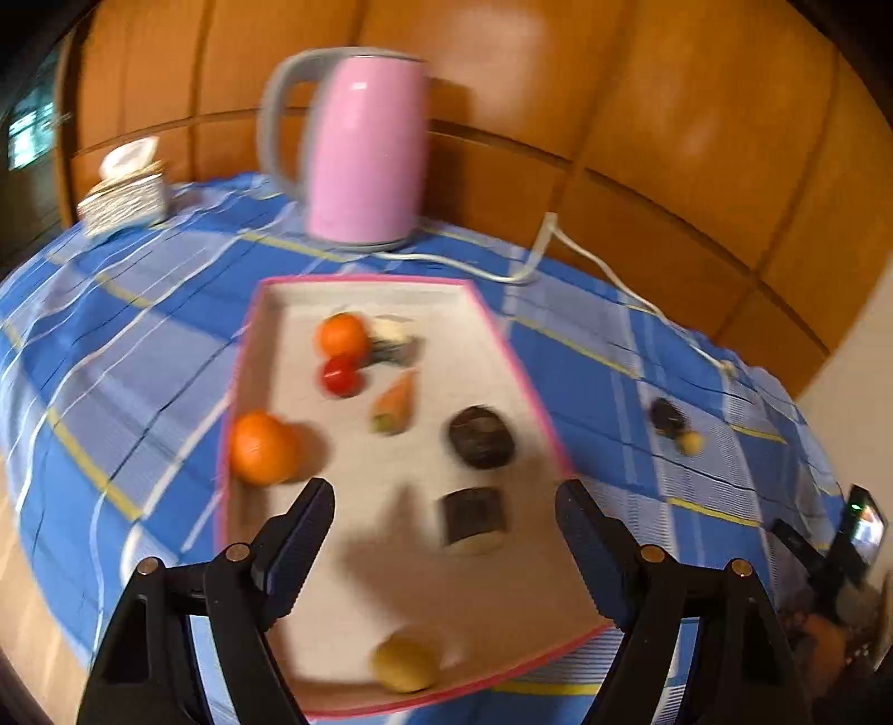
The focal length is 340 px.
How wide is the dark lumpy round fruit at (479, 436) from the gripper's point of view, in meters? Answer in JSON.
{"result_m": 0.035}

